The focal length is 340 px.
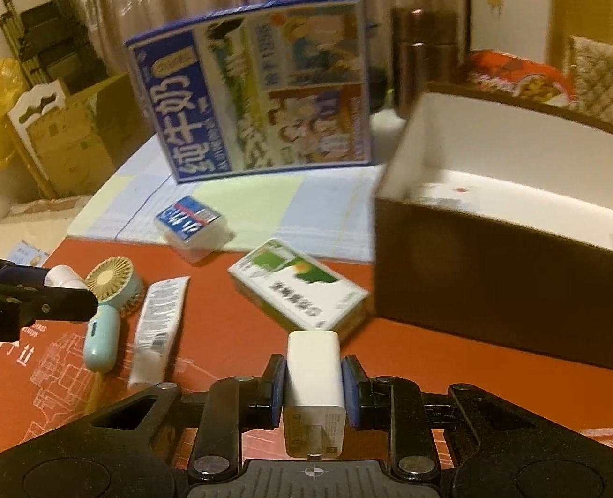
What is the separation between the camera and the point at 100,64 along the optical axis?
60.12 inches

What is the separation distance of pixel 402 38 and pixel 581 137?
0.296m

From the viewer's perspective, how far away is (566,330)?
200 mm

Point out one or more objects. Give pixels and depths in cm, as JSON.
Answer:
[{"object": "green-and-white box", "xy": [301, 290], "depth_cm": 27.7}, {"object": "white charger block", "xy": [313, 389], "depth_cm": 11.3}, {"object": "hand fan", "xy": [106, 312], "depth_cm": 28.9}, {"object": "white tube", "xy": [158, 326], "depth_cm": 28.9}, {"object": "blue card case", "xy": [190, 222], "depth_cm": 36.0}, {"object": "large blue milk carton box", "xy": [258, 91], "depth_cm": 38.0}]

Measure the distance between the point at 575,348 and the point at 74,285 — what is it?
35.0cm

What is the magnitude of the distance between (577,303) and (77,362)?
1.404ft

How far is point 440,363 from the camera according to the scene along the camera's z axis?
24.3 centimetres

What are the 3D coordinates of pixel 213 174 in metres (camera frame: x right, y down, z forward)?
(-0.128, -0.105, 0.470)

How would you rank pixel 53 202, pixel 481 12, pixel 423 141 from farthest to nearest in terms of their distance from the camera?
pixel 53 202, pixel 481 12, pixel 423 141

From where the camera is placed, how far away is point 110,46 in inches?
56.80

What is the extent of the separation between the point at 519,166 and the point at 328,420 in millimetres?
395

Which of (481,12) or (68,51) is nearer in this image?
(481,12)

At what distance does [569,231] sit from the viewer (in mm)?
317

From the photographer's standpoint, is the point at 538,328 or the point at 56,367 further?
the point at 56,367

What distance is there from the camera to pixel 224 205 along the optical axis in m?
0.428

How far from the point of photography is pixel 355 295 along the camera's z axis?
265 mm

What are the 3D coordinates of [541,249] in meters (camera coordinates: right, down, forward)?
(0.135, -0.002, 0.170)

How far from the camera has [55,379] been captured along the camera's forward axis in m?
0.269
